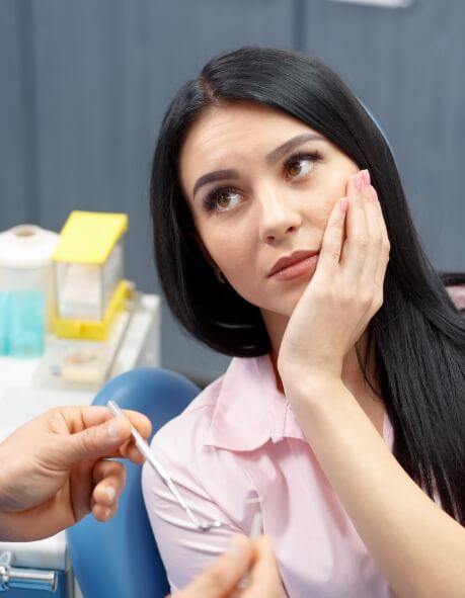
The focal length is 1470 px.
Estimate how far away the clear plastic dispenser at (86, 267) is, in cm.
150.7
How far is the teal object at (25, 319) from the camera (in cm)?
150.3
